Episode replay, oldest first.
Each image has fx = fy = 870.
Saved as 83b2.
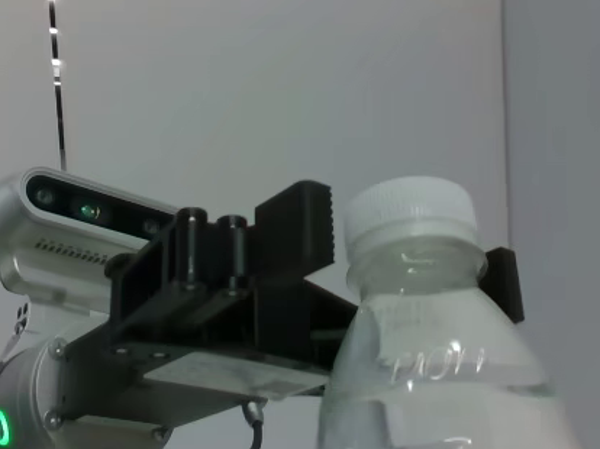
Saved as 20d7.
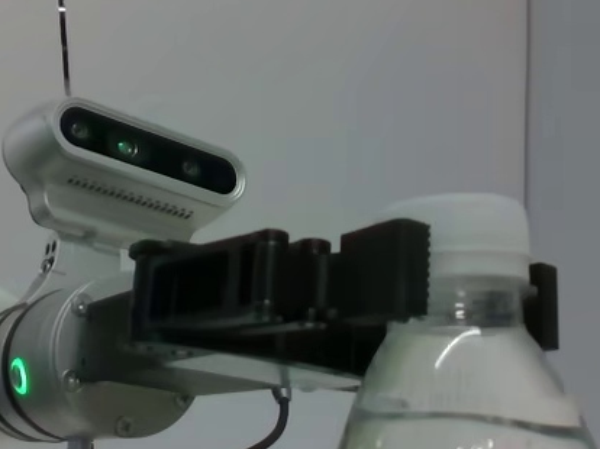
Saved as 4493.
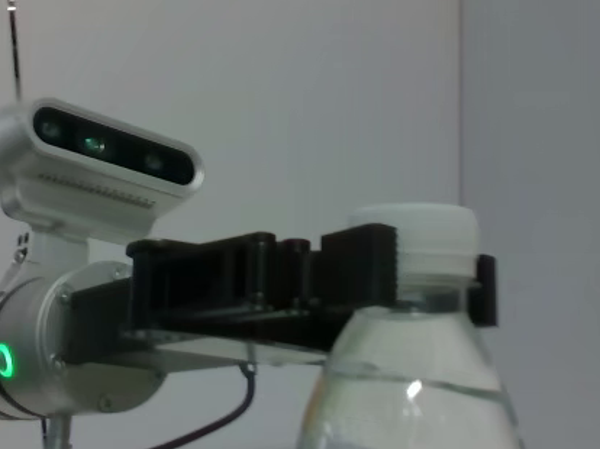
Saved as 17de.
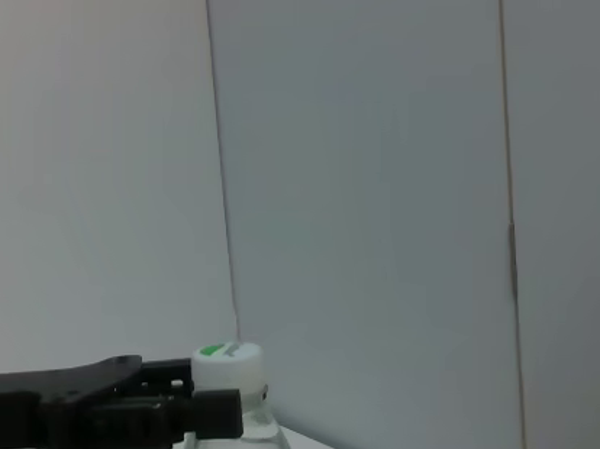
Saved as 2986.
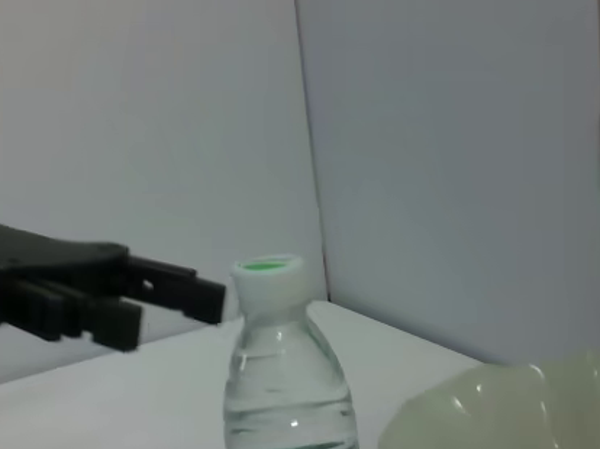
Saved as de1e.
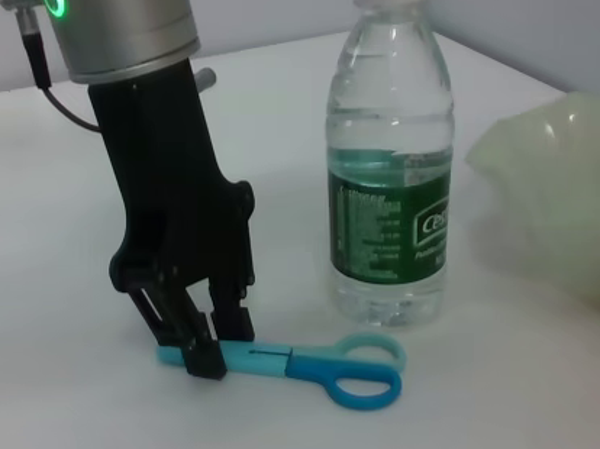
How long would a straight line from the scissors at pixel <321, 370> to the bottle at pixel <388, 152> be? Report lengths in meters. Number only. 0.107
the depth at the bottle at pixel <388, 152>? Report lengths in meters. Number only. 0.408
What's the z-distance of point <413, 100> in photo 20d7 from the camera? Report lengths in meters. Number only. 0.782
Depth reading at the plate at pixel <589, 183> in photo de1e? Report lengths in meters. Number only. 0.556
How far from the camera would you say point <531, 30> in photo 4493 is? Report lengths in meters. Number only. 0.752
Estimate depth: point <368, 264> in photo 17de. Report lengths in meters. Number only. 0.697
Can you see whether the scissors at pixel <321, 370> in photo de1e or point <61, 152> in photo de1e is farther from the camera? point <61, 152> in photo de1e
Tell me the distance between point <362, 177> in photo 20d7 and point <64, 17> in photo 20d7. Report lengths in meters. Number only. 0.282
